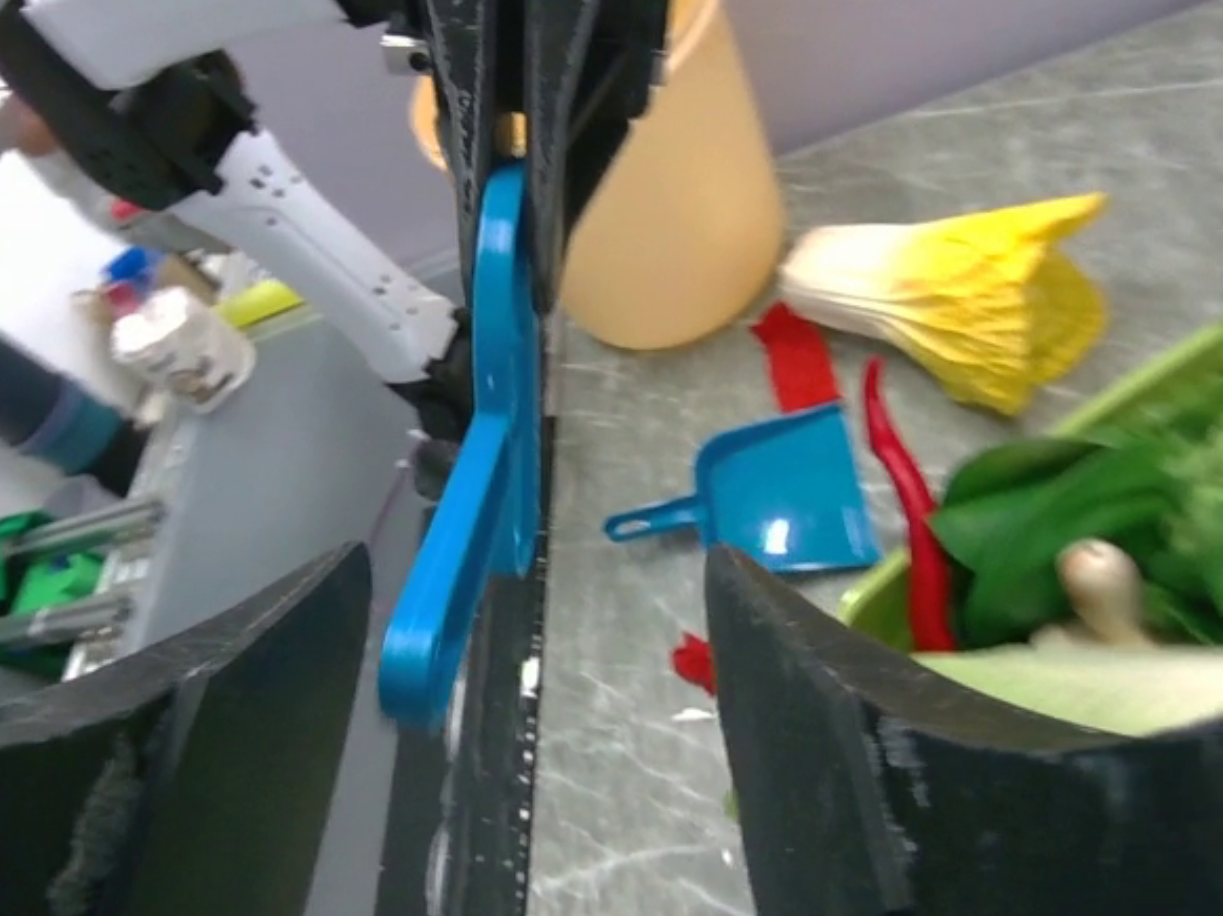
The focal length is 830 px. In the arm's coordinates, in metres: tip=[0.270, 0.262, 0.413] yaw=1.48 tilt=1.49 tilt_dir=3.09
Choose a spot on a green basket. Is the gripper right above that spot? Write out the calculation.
Green basket: at (874, 603)
Going straight down, the gripper lands at: (895, 877)
Error right in the picture ~ 0.026 m, ignoring height (the point only appears left of the landing spot because of the viewpoint)
Error up in the picture ~ 0.124 m
Picture right, in the arm's axes = (cos(yaw), sin(yaw)) = (cos(1.48), sin(1.48)) = (0.091, 0.996)
Picture up, in the arm's axes = (-sin(yaw), cos(yaw)) = (-0.996, 0.091)
Move = error right * picture right + error up * picture up = 0.026 * (0.091, 0.996) + 0.124 * (-0.996, 0.091) = (-0.121, 0.037) m
Target = tip + move = (0.270, 0.262) + (-0.121, 0.037) = (0.149, 0.299) m
Length of the move = sqrt((-0.121)**2 + 0.037**2) = 0.127 m
Lined up (within 0.02 m)? 0.127 >= 0.02, so no
